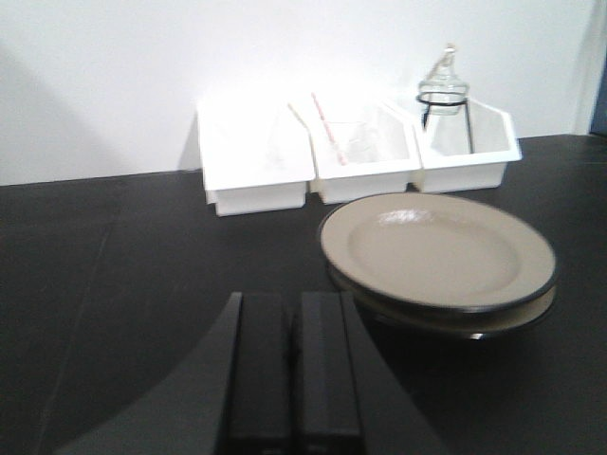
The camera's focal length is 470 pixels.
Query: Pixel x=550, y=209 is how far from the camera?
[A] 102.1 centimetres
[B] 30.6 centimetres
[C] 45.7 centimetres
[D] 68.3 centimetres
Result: D
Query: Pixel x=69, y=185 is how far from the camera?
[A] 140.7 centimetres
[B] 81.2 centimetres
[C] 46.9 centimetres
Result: B
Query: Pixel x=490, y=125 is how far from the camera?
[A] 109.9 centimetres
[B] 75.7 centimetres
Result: B
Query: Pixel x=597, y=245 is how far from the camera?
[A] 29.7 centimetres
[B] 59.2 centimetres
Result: B
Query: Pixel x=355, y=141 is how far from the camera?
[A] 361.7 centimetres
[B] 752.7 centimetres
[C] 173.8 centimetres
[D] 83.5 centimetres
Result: D
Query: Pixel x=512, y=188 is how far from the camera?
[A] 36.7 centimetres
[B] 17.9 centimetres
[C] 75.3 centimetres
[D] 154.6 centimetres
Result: C
